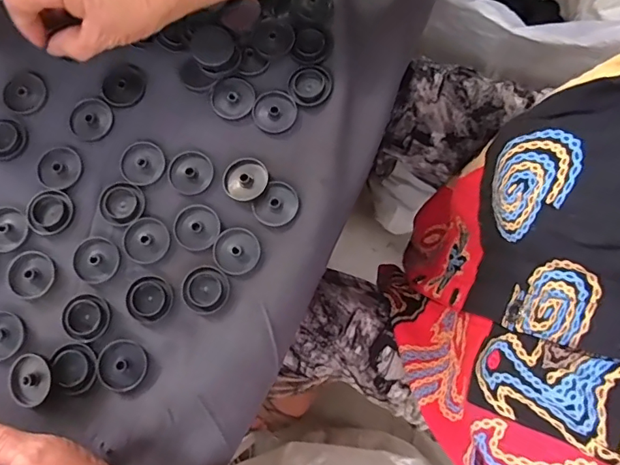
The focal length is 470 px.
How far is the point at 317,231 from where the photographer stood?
34.0 centimetres

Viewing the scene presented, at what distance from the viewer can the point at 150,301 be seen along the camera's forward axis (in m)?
0.327

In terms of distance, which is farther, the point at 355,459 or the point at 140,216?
the point at 355,459

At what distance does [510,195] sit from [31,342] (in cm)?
33.1

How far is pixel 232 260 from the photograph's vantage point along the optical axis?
33.9 centimetres

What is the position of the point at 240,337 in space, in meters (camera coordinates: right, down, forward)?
(-0.050, 0.073, 0.327)

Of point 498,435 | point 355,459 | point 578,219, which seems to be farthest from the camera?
point 355,459

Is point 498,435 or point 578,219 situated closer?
point 578,219

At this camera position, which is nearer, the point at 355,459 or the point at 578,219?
the point at 578,219

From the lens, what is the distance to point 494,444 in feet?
0.904

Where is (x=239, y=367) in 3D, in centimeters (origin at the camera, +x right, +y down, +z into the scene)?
(-5.0, 9.2, 32.3)

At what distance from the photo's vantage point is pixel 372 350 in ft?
1.367

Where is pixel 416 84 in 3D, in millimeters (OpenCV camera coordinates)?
(98, -140, 452)

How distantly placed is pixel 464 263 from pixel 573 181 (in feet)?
0.481

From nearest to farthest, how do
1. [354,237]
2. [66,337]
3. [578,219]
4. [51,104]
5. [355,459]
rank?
[578,219] → [66,337] → [51,104] → [355,459] → [354,237]

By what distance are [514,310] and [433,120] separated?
0.228 m

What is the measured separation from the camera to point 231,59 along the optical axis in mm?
360

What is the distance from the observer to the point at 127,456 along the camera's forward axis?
307 mm

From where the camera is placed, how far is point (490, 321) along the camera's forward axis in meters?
0.318

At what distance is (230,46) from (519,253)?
0.827ft

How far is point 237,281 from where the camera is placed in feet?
1.102

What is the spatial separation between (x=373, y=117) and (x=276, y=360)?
0.191 m

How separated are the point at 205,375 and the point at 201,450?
0.049 m
